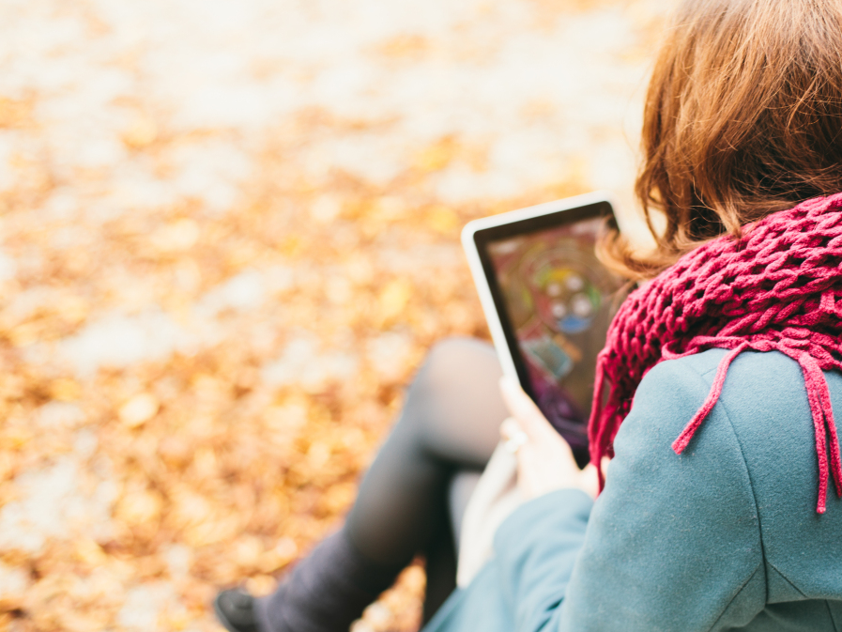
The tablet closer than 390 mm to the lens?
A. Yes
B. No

B.

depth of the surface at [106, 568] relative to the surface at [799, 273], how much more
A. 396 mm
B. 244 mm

A.

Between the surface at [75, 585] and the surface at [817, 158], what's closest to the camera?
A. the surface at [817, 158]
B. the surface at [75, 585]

A.

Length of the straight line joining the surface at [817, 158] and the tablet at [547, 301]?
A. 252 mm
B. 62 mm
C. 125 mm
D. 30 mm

A.

